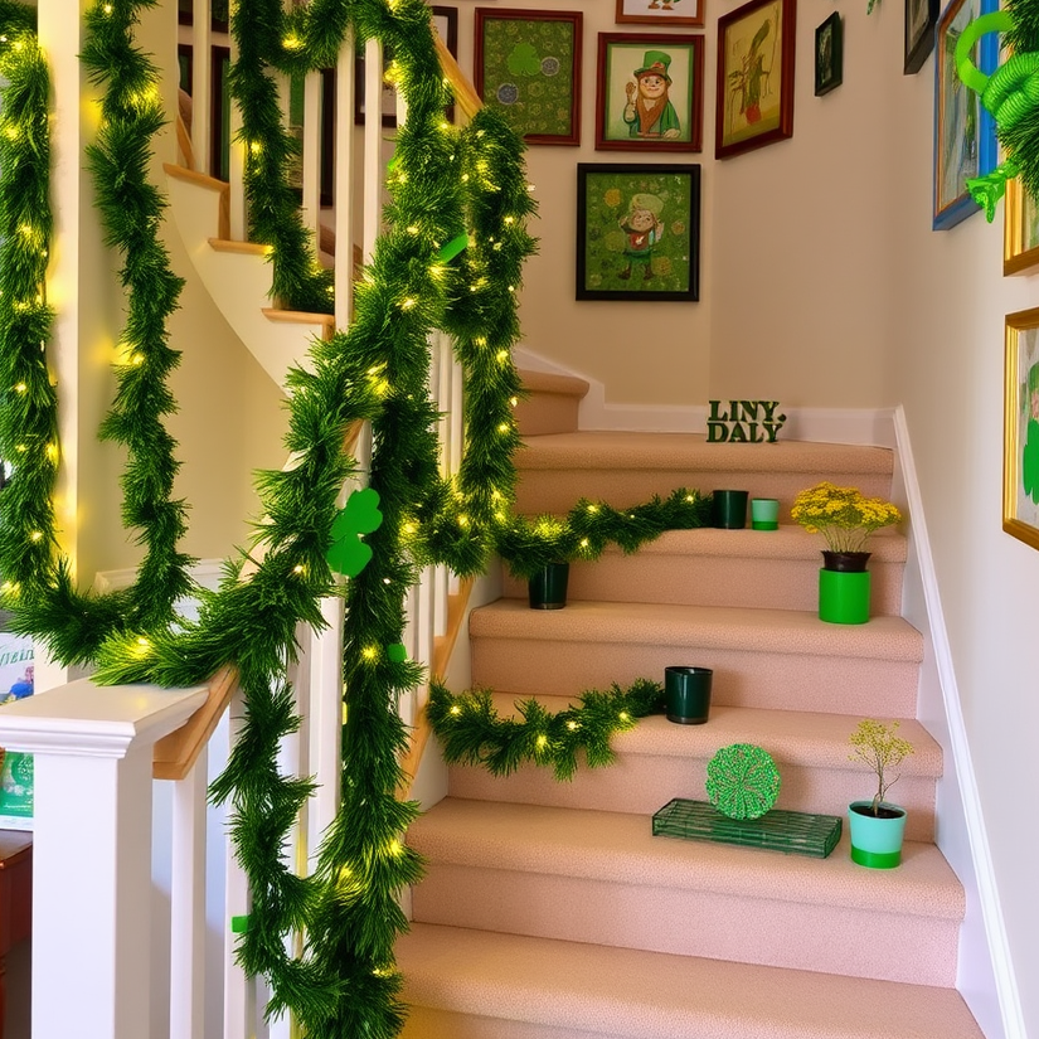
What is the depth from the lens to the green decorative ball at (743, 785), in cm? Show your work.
Opposite edges: (742, 743), (742, 819)
True span across the line of sight ≈ 13.1 cm
Apparent span = 819 - 743 = 76 px
Focal length ≈ 1220 px
Depth = focal length · true span / apparent span = 1220 · 13.1 / 76 = 210.3 cm
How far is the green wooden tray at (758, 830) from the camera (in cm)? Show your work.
Opposite edges: (653, 816), (839, 838)
True span across the line of sight ≈ 32.2 cm
Apparent span = √((839 - 653)² + (838 - 816)²) = 187 px
Depth = focal length · true span / apparent span = 1220 · 32.2 / 187 = 210.1 cm
